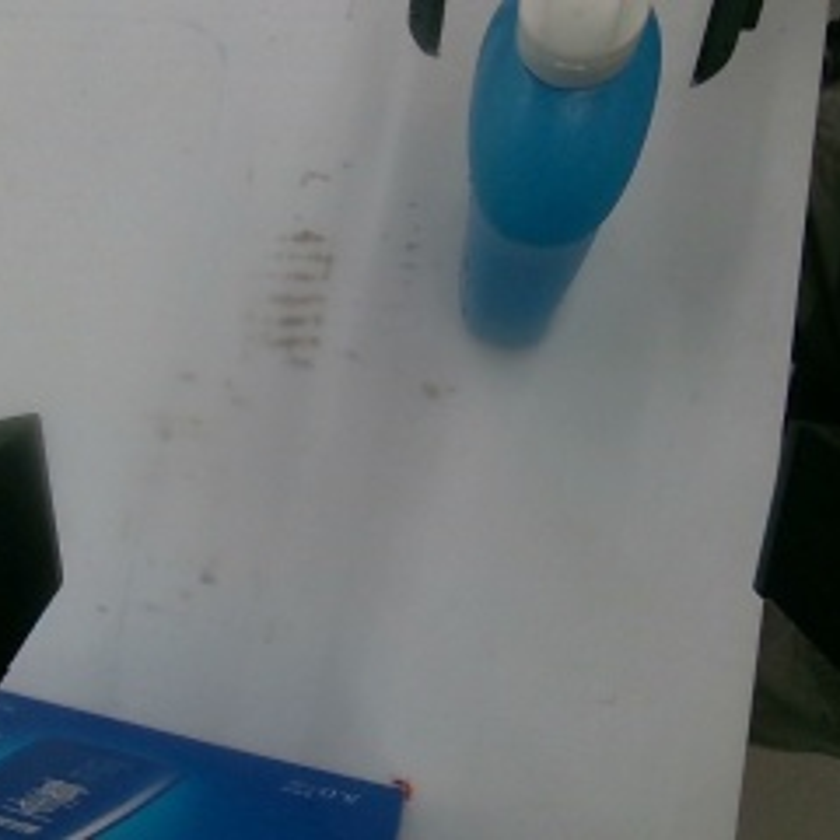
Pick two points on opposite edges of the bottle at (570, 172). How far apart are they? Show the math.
Actual span ≈ 4.6 cm
Opposite edges: (471, 168), (628, 175)
Span in pixels = sqrt((628 - 471)^2 + (175 - 168)^2) = 157 px
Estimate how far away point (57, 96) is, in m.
0.43
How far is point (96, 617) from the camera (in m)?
0.39
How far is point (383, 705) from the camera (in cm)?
36.1
